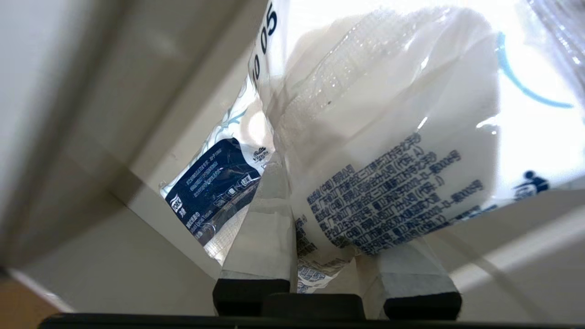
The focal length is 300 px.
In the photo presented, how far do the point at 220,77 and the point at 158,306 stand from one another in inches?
12.49

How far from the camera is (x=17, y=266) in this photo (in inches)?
12.83

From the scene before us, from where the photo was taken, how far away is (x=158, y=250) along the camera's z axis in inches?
18.16

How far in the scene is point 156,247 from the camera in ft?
1.509

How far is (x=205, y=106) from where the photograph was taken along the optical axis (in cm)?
37.0

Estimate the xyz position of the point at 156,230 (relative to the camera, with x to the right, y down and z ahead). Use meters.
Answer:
(-0.216, 0.096, 0.467)

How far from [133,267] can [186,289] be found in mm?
85

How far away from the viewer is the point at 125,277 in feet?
1.315

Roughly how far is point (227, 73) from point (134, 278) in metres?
0.304

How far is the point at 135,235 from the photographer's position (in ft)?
1.474

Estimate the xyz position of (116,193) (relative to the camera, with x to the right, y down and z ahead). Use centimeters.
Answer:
(-26.7, 3.7, 44.8)

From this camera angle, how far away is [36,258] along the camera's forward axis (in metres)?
0.343

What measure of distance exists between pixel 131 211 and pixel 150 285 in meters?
0.120

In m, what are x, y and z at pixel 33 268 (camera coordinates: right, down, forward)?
(-0.296, 0.113, 0.335)

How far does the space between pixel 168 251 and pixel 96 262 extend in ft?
0.340

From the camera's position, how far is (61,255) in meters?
0.362

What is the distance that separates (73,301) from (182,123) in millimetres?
244

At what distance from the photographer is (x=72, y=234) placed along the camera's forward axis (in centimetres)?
38.6
